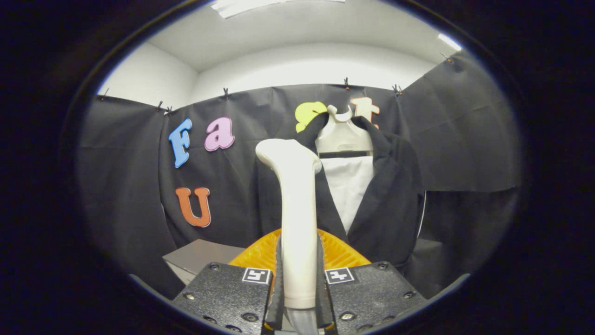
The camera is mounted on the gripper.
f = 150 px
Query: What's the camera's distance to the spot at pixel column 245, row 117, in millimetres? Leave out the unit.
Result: 793
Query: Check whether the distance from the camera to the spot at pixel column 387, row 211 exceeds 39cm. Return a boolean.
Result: False
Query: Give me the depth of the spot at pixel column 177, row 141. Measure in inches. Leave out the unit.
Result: 29.3
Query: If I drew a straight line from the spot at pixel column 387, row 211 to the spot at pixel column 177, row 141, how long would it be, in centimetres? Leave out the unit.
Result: 118.8
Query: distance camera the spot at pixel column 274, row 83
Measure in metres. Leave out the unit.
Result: 0.837
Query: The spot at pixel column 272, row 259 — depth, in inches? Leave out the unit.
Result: 3.3
